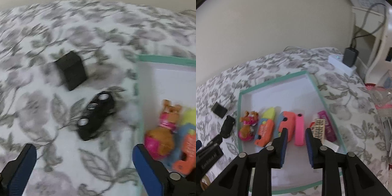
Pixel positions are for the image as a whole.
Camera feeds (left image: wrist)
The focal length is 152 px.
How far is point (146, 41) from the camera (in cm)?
27.1
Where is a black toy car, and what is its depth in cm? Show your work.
Pixel: (96, 115)
Endpoints: (79, 137), (112, 93)
Size in the image = √((112 − 79)² + (137 − 93)²) = 55 px
Real size ≈ 7.4 cm
Depth = focal length × real size / size in the image = 152 × 7.4 / 55 = 20.5 cm
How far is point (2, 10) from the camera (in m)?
0.499
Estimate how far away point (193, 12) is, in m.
0.309
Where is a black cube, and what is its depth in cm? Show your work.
Pixel: (72, 70)
Endpoints: (61, 76), (83, 64)
Size in the image = √((83 − 61)² + (76 − 64)²) = 25 px
Real size ≈ 3.8 cm
Depth = focal length × real size / size in the image = 152 × 3.8 / 25 = 23.1 cm
